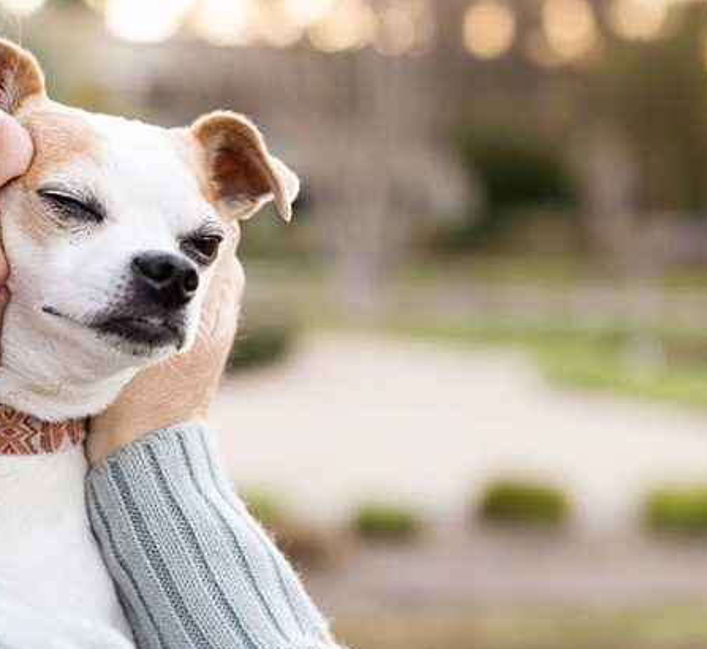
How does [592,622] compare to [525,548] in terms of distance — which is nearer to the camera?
[592,622]

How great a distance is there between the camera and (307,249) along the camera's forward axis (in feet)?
98.0

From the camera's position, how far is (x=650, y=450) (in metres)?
12.9

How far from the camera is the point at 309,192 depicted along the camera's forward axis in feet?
86.4

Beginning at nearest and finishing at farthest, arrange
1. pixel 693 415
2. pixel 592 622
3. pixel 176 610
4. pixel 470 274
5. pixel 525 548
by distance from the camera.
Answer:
pixel 176 610, pixel 592 622, pixel 525 548, pixel 693 415, pixel 470 274

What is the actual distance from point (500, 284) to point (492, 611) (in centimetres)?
1939

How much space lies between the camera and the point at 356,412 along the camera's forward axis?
49.1ft

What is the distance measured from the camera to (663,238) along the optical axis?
27.1m

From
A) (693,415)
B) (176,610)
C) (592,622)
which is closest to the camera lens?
(176,610)

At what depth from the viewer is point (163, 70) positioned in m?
29.4

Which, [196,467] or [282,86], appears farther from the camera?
[282,86]

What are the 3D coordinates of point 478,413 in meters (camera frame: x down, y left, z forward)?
(0.70, -0.97, 14.81)

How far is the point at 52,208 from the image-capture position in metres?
1.45

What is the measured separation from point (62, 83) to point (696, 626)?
538cm

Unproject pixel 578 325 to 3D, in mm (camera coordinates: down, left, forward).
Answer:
(9, -2580, 21815)

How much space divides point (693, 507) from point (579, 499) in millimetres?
1085

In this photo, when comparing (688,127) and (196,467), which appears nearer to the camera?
(196,467)

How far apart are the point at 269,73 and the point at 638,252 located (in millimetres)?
6050

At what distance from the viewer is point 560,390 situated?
16333mm

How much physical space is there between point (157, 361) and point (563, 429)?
1269cm

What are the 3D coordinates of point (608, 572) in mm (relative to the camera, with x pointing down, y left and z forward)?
(1234, -1269, 9462)

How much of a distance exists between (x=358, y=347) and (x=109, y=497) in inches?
745

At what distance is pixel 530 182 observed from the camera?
97.1 feet
